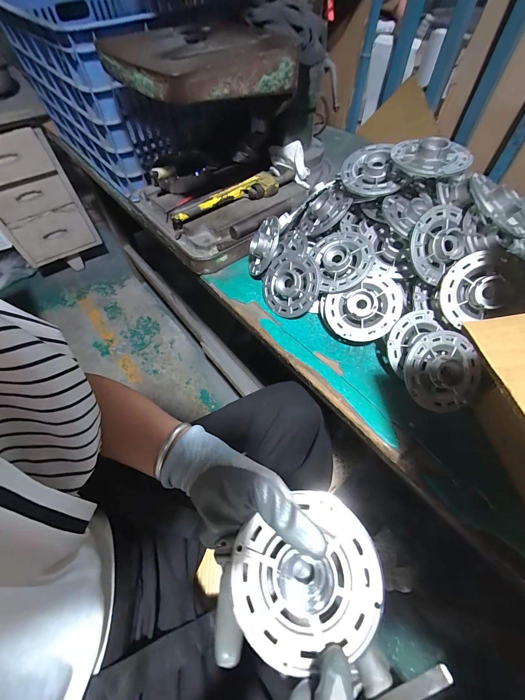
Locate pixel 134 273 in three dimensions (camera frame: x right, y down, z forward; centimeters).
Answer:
(-70.5, -42.3, 159.2)

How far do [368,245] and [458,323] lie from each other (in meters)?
0.176

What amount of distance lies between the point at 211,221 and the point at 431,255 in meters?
0.397

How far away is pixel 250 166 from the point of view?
706mm

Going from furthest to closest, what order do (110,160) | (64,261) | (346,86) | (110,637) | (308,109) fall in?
(64,261), (346,86), (110,160), (308,109), (110,637)

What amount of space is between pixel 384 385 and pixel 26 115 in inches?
61.27

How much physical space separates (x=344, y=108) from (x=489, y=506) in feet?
3.530

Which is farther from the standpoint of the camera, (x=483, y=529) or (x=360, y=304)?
(x=360, y=304)

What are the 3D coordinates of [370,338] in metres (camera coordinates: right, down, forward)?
(0.165, -0.017, 0.442)

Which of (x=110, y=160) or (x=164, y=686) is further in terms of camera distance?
(x=110, y=160)

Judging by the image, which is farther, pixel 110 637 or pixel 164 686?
pixel 164 686

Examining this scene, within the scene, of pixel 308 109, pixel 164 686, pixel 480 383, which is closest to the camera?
pixel 164 686

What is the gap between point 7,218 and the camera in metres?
1.288

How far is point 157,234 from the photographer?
2.097 feet

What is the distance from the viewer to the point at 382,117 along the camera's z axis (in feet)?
2.760

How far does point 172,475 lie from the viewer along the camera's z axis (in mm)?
271

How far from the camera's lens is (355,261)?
0.485 meters

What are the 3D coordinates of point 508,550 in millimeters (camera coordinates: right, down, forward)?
(274, 223, 322)

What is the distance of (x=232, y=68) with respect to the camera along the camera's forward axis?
40.8 centimetres

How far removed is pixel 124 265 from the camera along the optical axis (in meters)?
1.632

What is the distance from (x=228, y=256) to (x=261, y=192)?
16.2 centimetres

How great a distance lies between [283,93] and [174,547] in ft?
2.297

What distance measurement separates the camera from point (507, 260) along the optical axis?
377 mm
